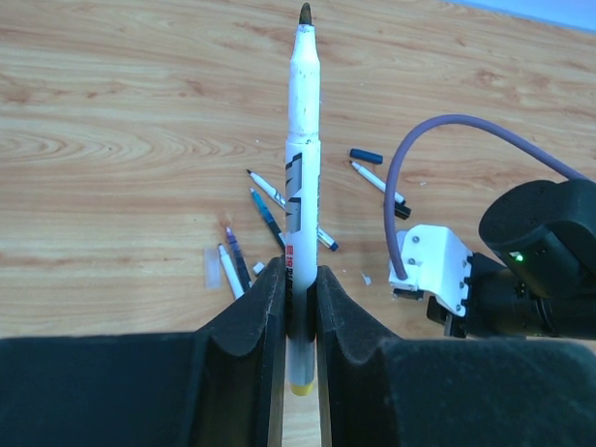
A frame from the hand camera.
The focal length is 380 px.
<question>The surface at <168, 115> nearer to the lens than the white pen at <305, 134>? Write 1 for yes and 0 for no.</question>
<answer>0</answer>
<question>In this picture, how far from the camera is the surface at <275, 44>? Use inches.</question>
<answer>20.0 in.</answer>
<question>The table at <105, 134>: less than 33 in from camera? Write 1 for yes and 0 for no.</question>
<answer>1</answer>
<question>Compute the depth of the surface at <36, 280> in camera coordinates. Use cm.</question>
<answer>34.5 cm.</answer>
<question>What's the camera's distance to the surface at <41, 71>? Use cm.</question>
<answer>41.1 cm.</answer>
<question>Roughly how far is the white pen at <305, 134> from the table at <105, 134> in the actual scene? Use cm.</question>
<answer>37.6 cm.</answer>
